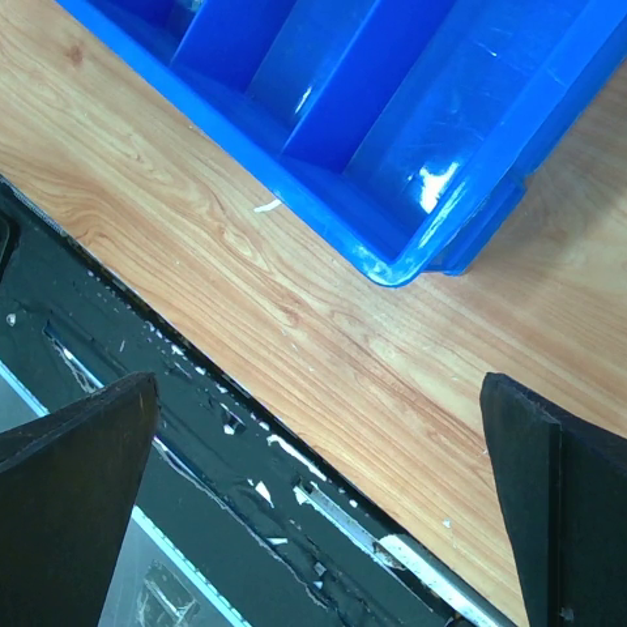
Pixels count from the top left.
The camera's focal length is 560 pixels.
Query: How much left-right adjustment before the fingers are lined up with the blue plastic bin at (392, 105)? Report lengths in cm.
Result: 3.3 to the right
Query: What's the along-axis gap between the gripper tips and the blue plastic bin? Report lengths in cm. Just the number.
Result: 18.7
